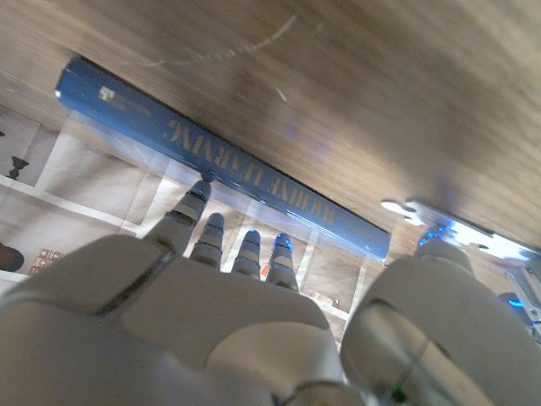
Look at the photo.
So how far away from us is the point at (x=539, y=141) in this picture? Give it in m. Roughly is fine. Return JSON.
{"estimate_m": 0.06}
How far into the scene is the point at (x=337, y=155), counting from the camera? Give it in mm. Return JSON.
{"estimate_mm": 117}
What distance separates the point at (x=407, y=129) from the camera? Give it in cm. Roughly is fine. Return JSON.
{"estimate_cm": 8}
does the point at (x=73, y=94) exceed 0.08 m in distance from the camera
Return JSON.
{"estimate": true}
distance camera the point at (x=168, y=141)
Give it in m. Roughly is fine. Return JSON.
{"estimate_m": 0.15}
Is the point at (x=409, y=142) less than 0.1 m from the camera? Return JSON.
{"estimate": true}
